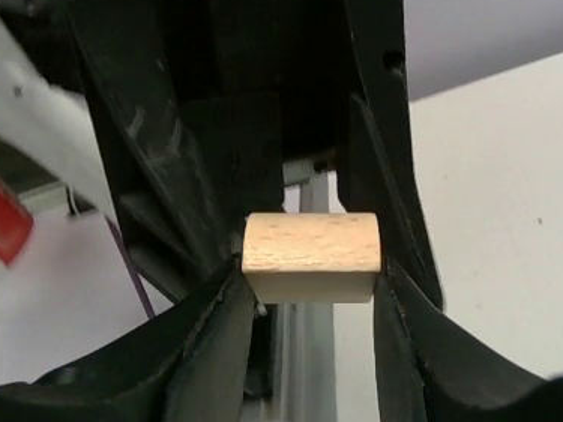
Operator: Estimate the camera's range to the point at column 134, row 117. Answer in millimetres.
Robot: 161 mm
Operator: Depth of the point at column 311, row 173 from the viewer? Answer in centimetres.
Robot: 23.4 cm
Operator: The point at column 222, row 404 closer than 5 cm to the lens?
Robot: No
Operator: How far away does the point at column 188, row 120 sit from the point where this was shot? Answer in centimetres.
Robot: 19.5 cm
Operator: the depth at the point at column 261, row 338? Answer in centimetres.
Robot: 56.7 cm
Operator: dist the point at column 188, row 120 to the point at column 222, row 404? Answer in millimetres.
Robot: 110 mm
